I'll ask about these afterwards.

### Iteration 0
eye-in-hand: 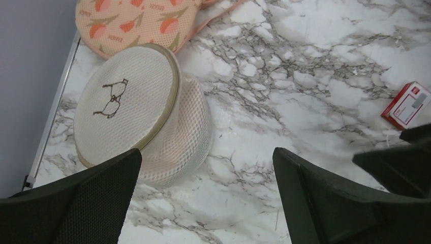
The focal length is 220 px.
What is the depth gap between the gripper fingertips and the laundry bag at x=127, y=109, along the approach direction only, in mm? Roughly 90 mm ahead of the tips.
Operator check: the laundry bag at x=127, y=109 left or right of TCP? Hmm, left.

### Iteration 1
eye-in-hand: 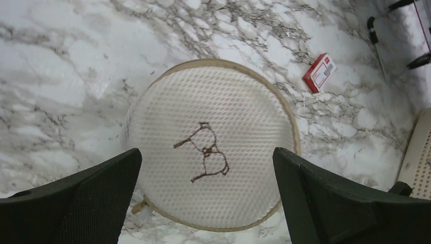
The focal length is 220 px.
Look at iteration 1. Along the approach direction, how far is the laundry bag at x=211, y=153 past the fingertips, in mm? About 31 mm.
